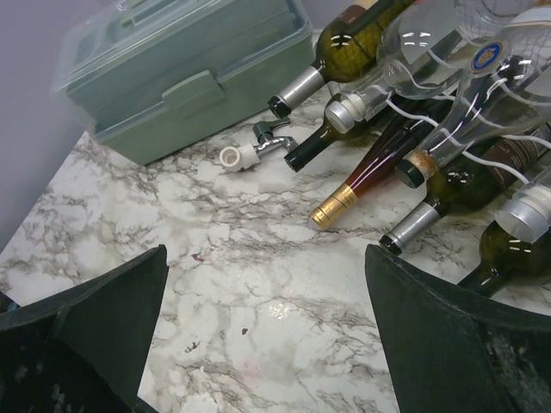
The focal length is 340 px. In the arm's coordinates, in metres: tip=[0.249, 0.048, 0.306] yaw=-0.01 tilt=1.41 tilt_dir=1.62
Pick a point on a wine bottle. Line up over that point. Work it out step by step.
Wine bottle: at (466, 185)
Going straight down, the gripper lands at: (368, 346)
Error right in the picture ~ 0.137 m
Error up in the picture ~ 0.144 m
Picture right, in the arm's axes = (cos(yaw), sin(yaw)) = (cos(-0.01), sin(-0.01)) = (1.000, -0.010)
Picture up, in the arm's axes = (-sin(yaw), cos(yaw)) = (0.010, 1.000)
Move = error right * picture right + error up * picture up = 0.137 * (1.000, -0.010) + 0.144 * (0.010, 1.000) = (0.138, 0.143) m
New position = tip + move = (0.249, 0.048) + (0.138, 0.143) = (0.387, 0.191) m
Length of the move = sqrt(0.138**2 + 0.143**2) = 0.199 m
Lined up already (within 0.02 m)? 0.199 >= 0.02, so no
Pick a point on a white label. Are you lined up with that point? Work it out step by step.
White label: at (527, 16)
Going straight down, the gripper lands at: (368, 346)
Error right in the picture ~ 0.195 m
Error up in the picture ~ 0.223 m
Picture right, in the arm's axes = (cos(yaw), sin(yaw)) = (cos(-0.01), sin(-0.01)) = (1.000, -0.010)
Picture up, in the arm's axes = (-sin(yaw), cos(yaw)) = (0.010, 1.000)
Move = error right * picture right + error up * picture up = 0.195 * (1.000, -0.010) + 0.223 * (0.010, 1.000) = (0.197, 0.221) m
New position = tip + move = (0.249, 0.048) + (0.197, 0.221) = (0.446, 0.269) m
Length of the move = sqrt(0.197**2 + 0.221**2) = 0.296 m
Lined up (within 0.02 m)? 0.296 >= 0.02, so no
